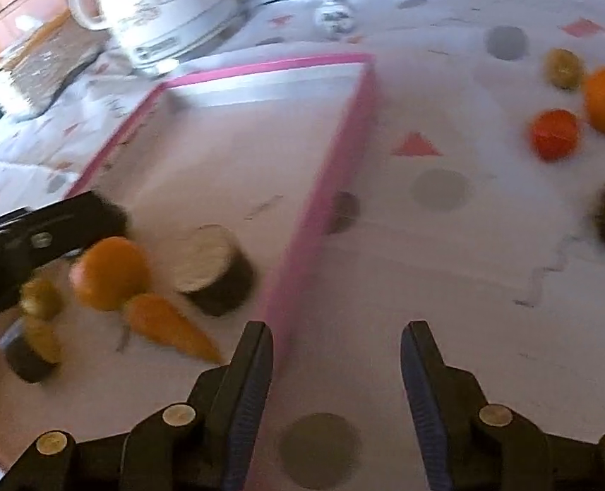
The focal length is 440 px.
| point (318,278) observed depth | 200 millimetres |
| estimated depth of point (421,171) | 223 millimetres |
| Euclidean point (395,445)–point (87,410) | 150 millimetres |
